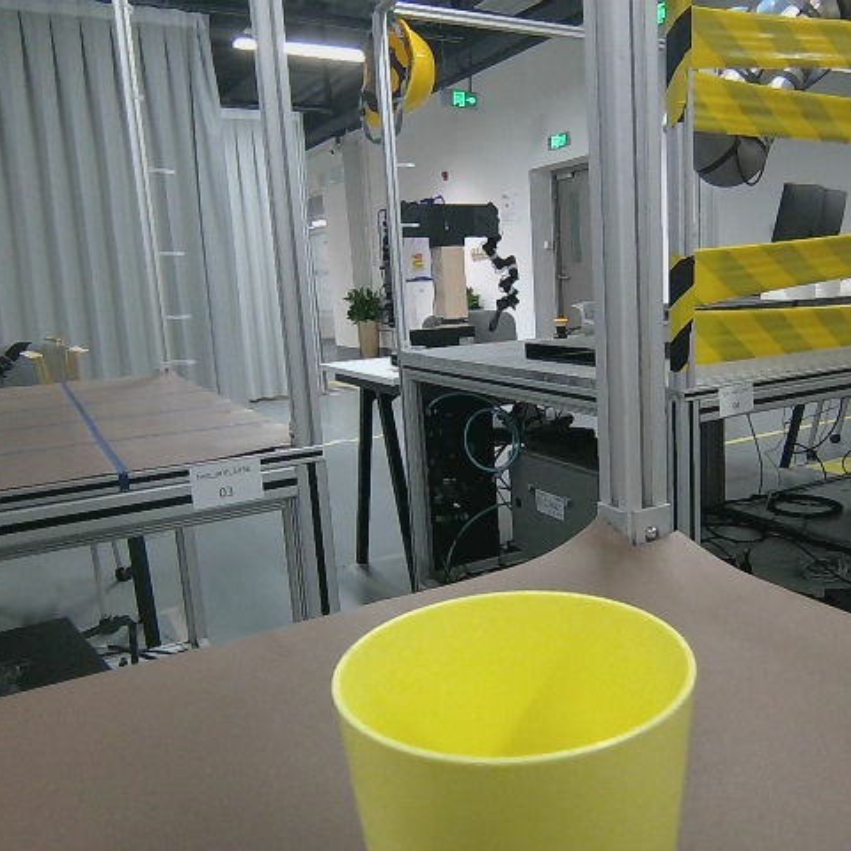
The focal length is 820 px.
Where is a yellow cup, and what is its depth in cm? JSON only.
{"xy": [518, 718], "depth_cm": 22.4}
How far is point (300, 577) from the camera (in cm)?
107.4
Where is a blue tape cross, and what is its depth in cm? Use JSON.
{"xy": [100, 442], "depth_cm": 114.7}
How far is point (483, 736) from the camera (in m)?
0.223
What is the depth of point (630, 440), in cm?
48.3
